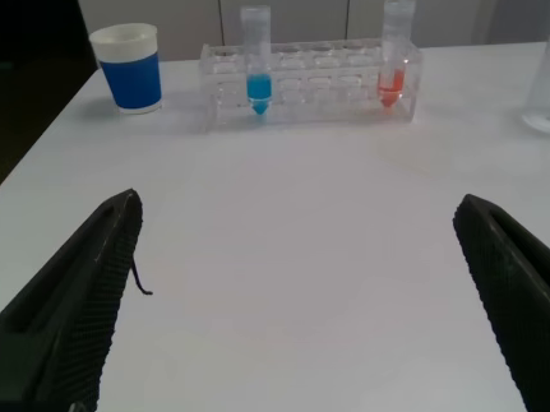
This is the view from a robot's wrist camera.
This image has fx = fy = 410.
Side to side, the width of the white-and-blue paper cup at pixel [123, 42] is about 6.2cm.
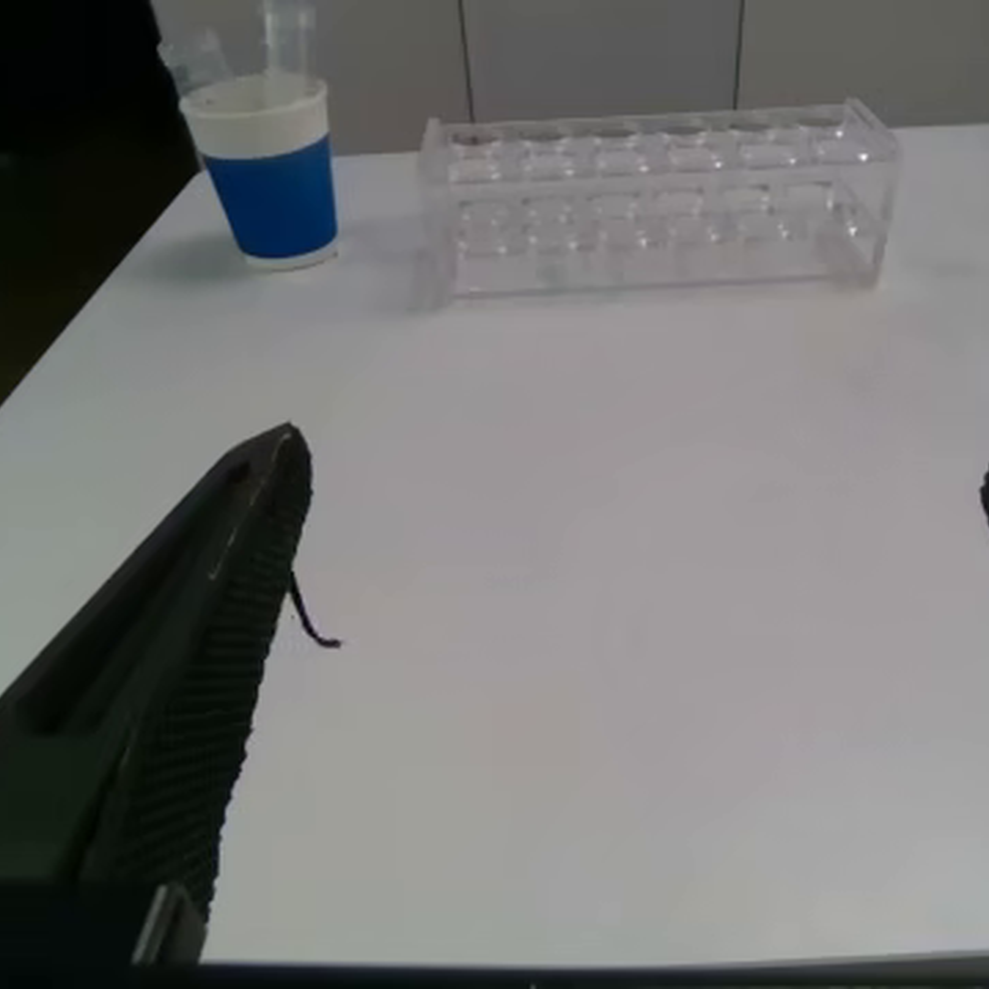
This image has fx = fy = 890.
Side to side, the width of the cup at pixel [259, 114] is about 6.4cm.
